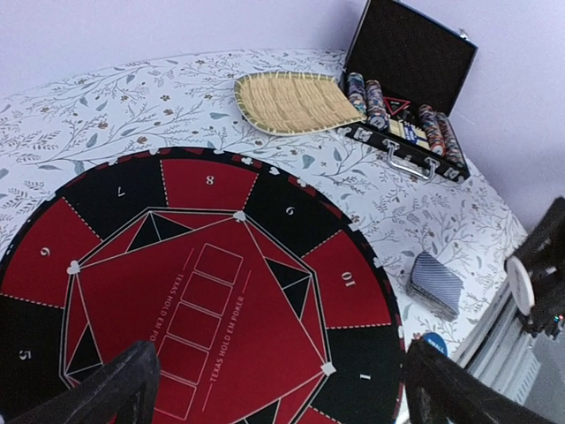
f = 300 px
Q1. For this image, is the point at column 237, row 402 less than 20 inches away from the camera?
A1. yes

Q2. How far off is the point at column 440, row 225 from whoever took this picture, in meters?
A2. roughly 0.46 meters

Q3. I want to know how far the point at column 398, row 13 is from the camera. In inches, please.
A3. roughly 21 inches

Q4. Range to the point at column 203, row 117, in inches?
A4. roughly 18 inches

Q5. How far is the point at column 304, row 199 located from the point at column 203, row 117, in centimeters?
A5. roughly 20 centimeters

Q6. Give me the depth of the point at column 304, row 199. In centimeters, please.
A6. roughly 40 centimeters

